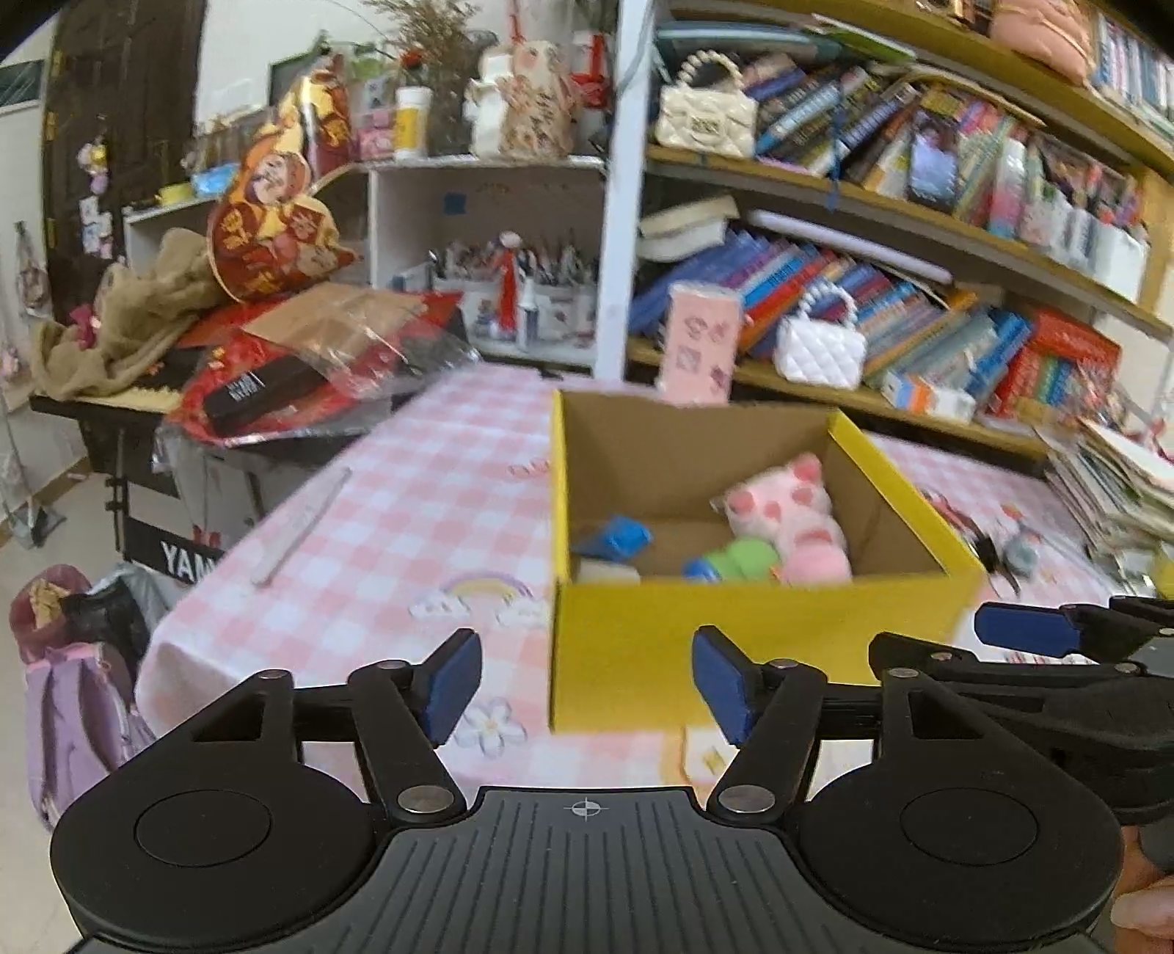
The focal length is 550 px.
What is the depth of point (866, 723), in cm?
8.3
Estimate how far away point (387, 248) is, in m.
0.82
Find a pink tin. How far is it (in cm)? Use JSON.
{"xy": [701, 341], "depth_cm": 59.5}
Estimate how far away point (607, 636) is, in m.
0.25
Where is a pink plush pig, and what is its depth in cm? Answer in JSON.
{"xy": [789, 506], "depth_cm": 39.3}
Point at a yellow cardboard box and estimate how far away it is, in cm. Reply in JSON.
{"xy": [783, 621], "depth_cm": 25.0}
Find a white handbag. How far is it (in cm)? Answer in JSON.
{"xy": [819, 345], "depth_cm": 68.6}
